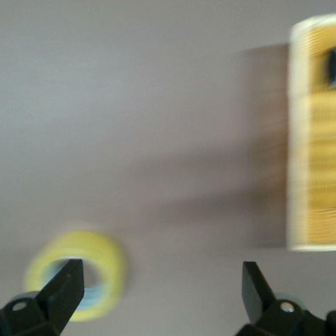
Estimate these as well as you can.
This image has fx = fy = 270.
State the distance between the gripper fingertips and the tape @ x=113, y=269. (in mm)
233
